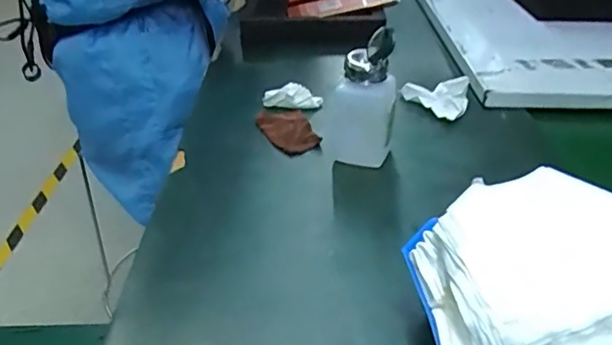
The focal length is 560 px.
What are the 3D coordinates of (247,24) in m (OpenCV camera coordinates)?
(-0.090, -0.225, 0.848)

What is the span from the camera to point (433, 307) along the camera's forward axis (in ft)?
1.097

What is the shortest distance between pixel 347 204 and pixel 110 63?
0.666 metres

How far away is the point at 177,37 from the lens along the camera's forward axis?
3.104ft

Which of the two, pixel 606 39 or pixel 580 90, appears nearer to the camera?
pixel 580 90

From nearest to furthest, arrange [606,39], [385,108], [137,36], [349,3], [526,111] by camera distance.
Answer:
[385,108], [526,111], [606,39], [349,3], [137,36]

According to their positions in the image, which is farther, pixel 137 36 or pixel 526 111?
pixel 137 36

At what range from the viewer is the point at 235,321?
397mm

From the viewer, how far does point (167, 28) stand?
94.8cm

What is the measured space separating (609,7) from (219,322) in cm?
76.0

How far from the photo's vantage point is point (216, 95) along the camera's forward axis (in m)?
0.729

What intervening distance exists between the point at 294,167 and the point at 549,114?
321 mm

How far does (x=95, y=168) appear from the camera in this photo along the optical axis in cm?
108.0

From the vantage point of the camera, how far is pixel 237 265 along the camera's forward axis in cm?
43.4

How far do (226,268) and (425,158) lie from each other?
0.249 m

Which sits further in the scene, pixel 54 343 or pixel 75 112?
pixel 75 112

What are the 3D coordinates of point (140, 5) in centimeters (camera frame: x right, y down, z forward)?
(-27.1, -27.4, 91.1)

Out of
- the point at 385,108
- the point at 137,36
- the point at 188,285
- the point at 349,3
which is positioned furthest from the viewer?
the point at 137,36

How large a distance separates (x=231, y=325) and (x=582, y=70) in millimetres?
563

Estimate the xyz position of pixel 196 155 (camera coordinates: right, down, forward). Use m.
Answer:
(-0.115, -0.018, 0.584)

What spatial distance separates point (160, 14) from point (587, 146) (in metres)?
0.689

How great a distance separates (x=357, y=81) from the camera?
1.674ft

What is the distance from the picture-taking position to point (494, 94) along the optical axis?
0.648m
